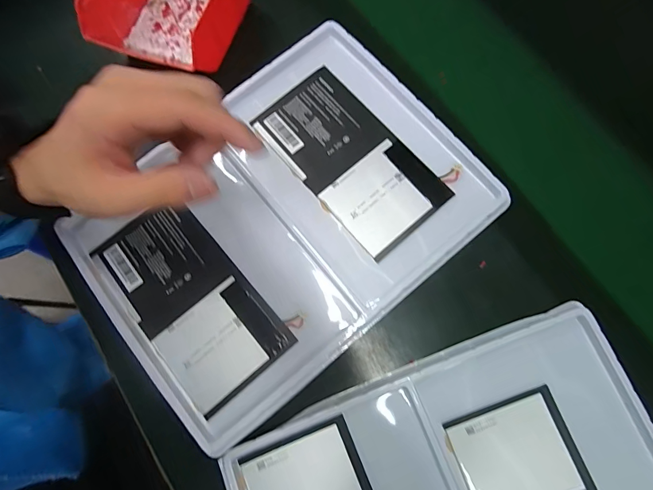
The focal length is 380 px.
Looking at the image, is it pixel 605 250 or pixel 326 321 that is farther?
pixel 605 250

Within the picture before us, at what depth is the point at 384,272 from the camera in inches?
12.50

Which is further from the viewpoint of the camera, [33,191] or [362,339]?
[362,339]

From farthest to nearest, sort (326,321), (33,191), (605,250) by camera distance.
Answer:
(605,250), (326,321), (33,191)

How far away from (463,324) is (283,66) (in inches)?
11.33

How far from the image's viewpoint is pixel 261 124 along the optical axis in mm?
351

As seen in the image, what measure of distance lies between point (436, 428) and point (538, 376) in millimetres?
94

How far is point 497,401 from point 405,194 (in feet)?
0.610

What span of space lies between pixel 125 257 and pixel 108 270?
1.9 cm

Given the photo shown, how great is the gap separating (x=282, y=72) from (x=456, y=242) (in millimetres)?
225

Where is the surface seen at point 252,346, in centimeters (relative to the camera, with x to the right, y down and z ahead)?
(-5.9, 8.2, 30.6)

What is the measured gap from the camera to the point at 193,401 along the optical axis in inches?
11.83

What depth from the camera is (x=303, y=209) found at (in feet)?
1.084

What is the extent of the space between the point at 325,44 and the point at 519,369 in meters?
0.338

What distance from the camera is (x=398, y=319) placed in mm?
333

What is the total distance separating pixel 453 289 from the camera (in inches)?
13.20

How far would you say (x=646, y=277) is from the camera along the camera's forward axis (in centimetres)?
32.1

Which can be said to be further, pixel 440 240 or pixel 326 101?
pixel 326 101

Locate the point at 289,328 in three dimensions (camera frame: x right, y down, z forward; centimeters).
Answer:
(-3.0, 6.8, 31.0)

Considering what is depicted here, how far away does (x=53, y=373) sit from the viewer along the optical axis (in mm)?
301

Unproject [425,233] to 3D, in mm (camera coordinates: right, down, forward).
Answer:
(84, -9, 321)

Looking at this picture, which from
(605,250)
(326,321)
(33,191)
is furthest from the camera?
(605,250)

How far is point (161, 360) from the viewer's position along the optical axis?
308 millimetres
